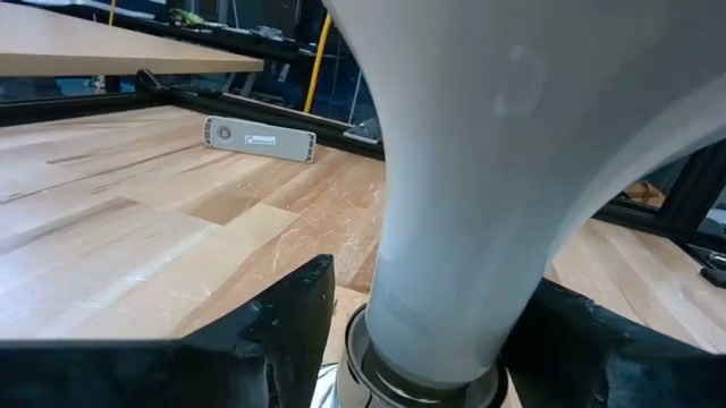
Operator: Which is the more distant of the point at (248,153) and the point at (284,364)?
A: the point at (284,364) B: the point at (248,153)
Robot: B
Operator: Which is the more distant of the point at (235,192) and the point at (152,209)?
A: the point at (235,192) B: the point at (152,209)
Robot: A
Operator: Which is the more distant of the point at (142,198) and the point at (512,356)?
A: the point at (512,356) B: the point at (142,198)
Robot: B
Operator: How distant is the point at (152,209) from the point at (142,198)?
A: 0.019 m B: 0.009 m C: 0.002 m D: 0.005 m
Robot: A
